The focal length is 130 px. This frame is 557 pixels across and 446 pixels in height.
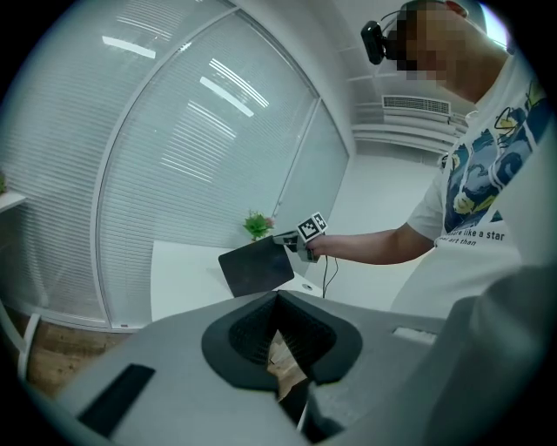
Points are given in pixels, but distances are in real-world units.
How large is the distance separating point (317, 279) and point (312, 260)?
5.886 feet

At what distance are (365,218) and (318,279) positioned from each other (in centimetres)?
121.4

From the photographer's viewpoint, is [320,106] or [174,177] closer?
[174,177]

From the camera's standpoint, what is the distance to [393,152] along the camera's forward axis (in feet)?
5.619

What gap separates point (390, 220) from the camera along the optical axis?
1.611 m

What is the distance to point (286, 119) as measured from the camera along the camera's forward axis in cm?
93.0

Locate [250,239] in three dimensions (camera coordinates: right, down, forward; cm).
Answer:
(-23.2, 13.3, 103.0)

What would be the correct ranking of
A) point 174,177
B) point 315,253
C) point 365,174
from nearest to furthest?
1. point 315,253
2. point 174,177
3. point 365,174

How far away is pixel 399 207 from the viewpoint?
5.152 ft

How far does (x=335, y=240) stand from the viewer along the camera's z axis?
1.356 ft

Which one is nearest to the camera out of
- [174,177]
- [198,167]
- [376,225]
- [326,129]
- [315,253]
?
[315,253]

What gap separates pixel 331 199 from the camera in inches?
75.03

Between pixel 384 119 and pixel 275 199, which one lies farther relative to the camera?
pixel 384 119

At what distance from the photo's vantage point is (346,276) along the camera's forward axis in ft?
5.878

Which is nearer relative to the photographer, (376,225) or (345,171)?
(376,225)

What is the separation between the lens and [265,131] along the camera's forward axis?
33.26 inches

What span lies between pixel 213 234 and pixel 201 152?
1.653ft

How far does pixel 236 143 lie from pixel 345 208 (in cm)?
184.2

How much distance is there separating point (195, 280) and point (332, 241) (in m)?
0.532

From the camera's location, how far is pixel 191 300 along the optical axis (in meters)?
0.346

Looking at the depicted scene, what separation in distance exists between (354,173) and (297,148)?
147.3 centimetres

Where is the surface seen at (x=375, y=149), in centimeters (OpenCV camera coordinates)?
(176.7, -134.5, 191.1)

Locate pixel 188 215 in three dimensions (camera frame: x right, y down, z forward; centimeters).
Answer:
(-52.0, -4.0, 66.6)
